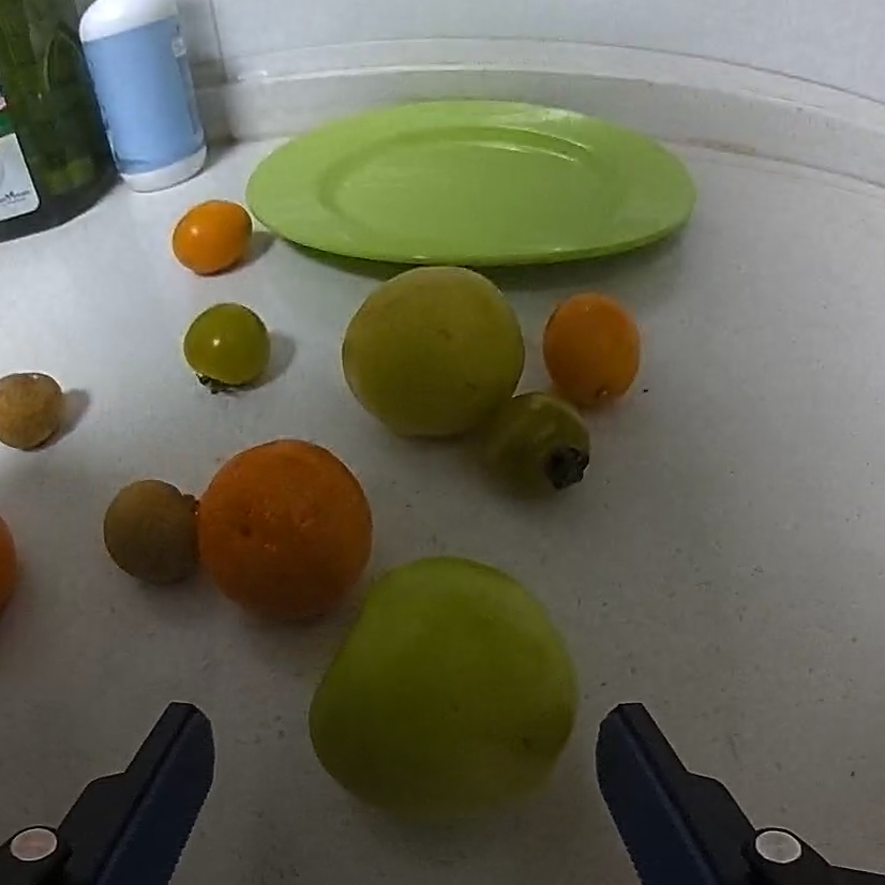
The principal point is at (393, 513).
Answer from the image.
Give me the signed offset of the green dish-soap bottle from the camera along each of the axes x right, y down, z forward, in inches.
-8.7, -10.9, 9.6

